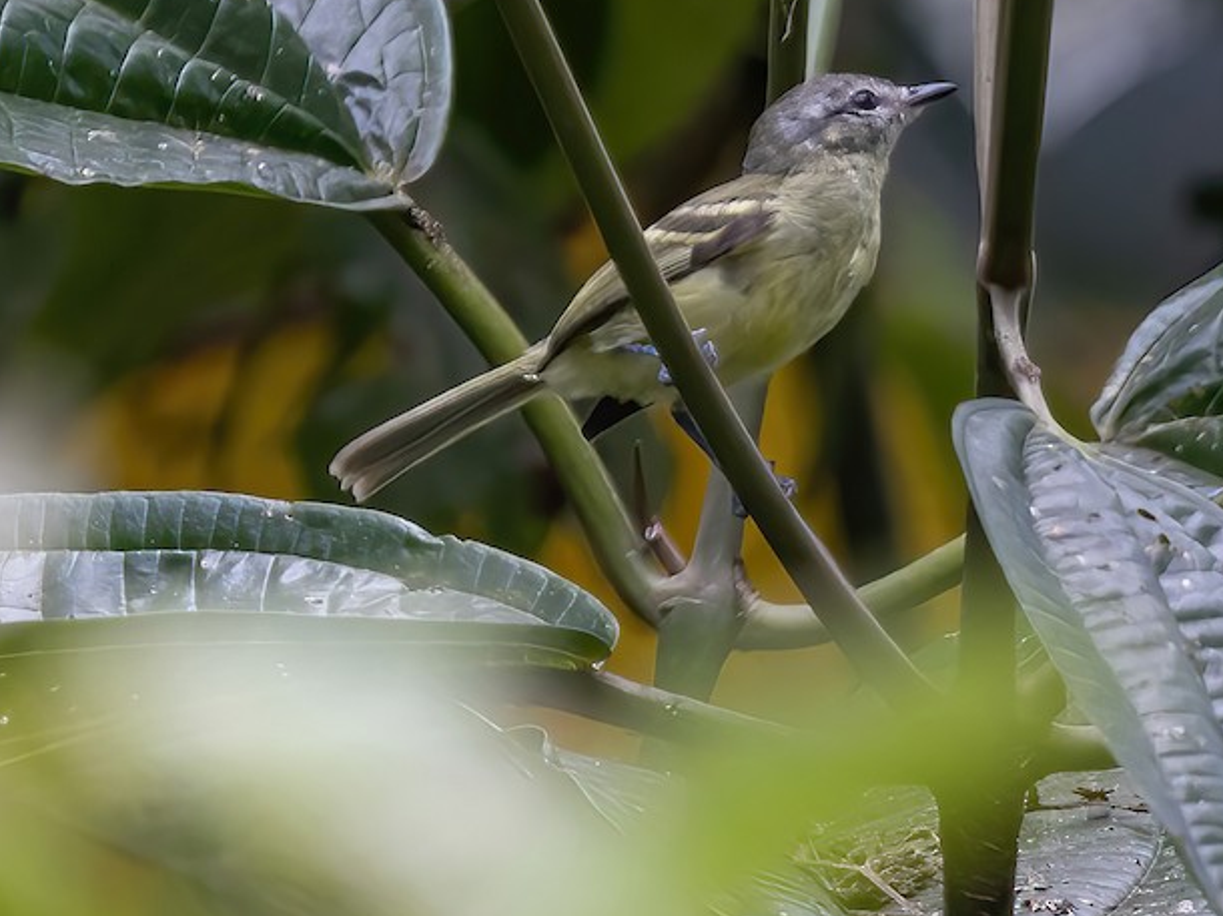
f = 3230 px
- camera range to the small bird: 54.6 cm.
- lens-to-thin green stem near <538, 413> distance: 41.9 cm.
